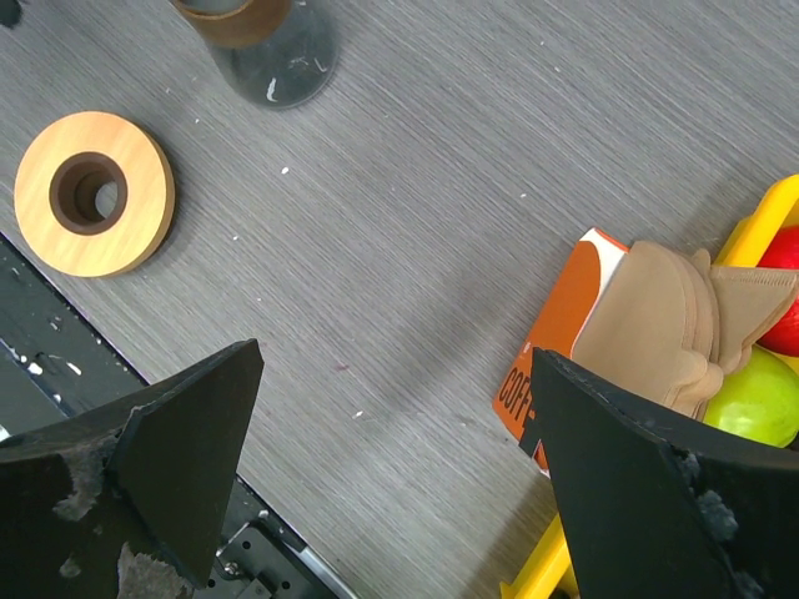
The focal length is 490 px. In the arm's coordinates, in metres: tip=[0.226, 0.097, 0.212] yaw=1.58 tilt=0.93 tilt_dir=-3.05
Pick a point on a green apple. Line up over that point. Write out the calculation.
Green apple: pixel (755, 393)
Spot straight below the gripper: (428, 338)
Gap right in the picture ≈ 0.180 m
Gap up in the picture ≈ -0.027 m
Picture right, in the arm's axes = (cos(yaw), sin(yaw)) = (cos(1.58), sin(1.58)) = (-0.009, 1.000)
Picture up, in the arm's axes = (-sin(yaw), cos(yaw)) = (-1.000, -0.009)
Move = gap right × picture right + gap up × picture up = 0.180 × (-0.009, 1.000) + (-0.027) × (-1.000, -0.009) = (0.025, 0.180) m
New position = tip + move = (0.226, 0.097) + (0.025, 0.180) = (0.251, 0.277) m
Length of the move = √(0.025² + 0.180²) = 0.182 m
Lined up to begin with (within 0.02 m)? 0.182 ≥ 0.02, so no
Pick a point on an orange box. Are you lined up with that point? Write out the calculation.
Orange box: pixel (559, 335)
Spot straight below the gripper: (428, 338)
Gap right in the picture ≈ 0.077 m
Gap up in the picture ≈ 0.004 m
Picture right, in the arm's axes = (cos(yaw), sin(yaw)) = (cos(1.58), sin(1.58)) = (-0.009, 1.000)
Picture up, in the arm's axes = (-sin(yaw), cos(yaw)) = (-1.000, -0.009)
Move = gap right × picture right + gap up × picture up = 0.077 × (-0.009, 1.000) + 0.004 × (-1.000, -0.009) = (-0.005, 0.077) m
New position = tip + move = (0.226, 0.097) + (-0.005, 0.077) = (0.221, 0.174) m
Length of the move = √((-0.005)² + 0.077²) = 0.077 m
Lined up (within 0.02 m)? 0.077 ≥ 0.02, so no
